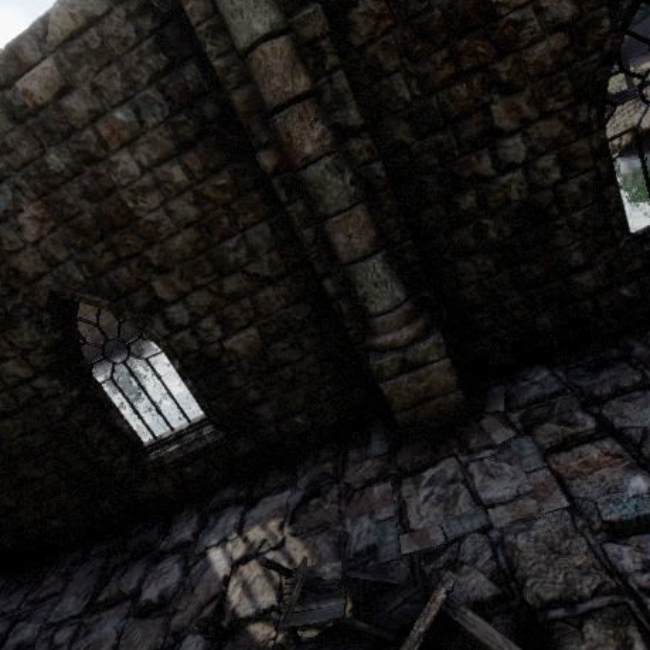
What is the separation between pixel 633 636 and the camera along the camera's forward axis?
360cm

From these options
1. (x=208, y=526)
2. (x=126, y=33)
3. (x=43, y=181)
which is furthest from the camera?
(x=208, y=526)

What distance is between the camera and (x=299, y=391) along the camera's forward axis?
279 inches

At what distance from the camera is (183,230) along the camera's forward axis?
605cm

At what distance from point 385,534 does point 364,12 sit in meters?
6.01

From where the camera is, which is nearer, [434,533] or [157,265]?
[434,533]

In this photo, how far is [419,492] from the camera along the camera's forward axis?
5706 mm

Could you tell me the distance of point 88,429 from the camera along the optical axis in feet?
24.1

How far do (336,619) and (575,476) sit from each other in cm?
285

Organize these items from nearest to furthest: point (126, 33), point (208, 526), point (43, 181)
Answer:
point (126, 33) < point (43, 181) < point (208, 526)

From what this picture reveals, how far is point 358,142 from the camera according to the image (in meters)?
5.28

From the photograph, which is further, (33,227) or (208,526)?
(208,526)

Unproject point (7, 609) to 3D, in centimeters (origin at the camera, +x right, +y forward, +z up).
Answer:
(-530, 756, -473)

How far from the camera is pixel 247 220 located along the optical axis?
6.01 m

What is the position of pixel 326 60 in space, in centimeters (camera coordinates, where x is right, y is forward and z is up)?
(1, 492, 295)

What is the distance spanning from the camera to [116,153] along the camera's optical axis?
5.63 metres

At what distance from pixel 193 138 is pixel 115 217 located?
152cm

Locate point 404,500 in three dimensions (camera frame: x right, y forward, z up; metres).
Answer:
(0.96, 5.71, -2.14)

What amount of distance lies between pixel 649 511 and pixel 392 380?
2.89m

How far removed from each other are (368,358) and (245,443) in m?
2.61

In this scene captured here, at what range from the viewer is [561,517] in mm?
4628

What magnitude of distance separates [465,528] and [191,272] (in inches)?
183
